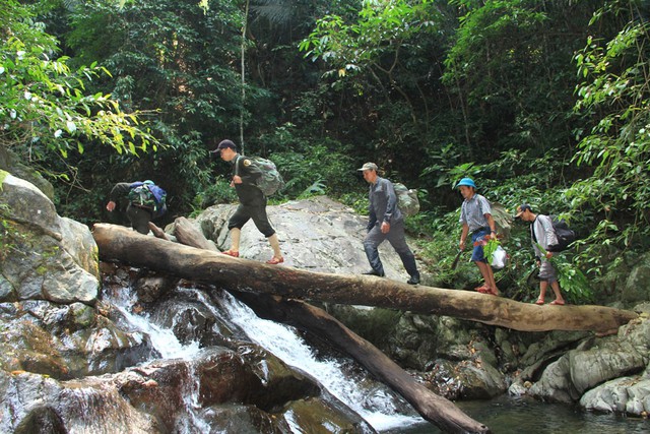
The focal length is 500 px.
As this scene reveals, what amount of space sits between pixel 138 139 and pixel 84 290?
8.55m

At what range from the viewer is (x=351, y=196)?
13844mm

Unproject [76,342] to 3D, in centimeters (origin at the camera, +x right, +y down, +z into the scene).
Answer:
(-292, 147, 586)

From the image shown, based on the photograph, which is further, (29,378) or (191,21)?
(191,21)

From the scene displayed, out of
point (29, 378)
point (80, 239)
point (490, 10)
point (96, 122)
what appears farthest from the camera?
point (490, 10)

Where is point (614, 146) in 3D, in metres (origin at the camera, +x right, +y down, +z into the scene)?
(4.23, -1.02, 7.29)

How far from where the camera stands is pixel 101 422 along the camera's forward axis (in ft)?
15.2

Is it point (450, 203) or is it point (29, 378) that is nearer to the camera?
point (29, 378)

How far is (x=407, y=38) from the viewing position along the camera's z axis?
554 inches

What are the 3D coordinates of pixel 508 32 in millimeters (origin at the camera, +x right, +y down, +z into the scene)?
(4513, -4550, 12289)

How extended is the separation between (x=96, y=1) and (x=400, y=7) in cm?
789

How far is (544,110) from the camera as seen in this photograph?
12664 mm

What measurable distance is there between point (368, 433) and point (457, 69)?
10.3m

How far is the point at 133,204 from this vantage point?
339 inches

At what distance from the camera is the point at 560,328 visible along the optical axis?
8.03m

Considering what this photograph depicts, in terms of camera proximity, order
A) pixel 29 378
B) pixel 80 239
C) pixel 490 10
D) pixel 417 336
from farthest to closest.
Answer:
pixel 490 10 > pixel 417 336 > pixel 80 239 > pixel 29 378

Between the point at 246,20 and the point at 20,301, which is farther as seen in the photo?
the point at 246,20

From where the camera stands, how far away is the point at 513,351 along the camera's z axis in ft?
31.3

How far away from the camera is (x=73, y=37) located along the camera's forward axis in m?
13.6

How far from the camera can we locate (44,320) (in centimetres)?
588

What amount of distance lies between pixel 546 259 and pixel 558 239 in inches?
14.9

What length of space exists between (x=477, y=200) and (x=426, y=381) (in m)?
3.33

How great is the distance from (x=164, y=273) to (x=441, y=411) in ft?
15.1
